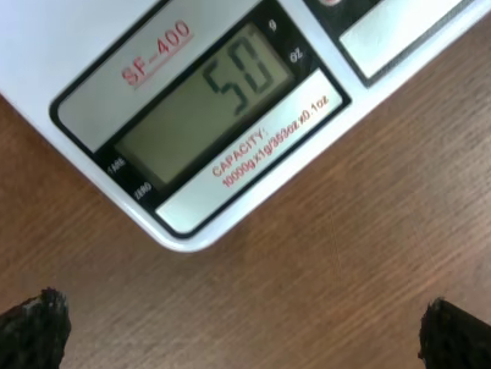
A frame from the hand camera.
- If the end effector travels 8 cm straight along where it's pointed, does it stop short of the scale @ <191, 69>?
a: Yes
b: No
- b
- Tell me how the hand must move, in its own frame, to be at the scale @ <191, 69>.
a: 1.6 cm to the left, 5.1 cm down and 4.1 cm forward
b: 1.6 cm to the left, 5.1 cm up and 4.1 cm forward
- b
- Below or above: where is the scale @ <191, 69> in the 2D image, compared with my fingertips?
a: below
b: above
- b
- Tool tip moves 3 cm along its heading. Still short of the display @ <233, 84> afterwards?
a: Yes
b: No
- a
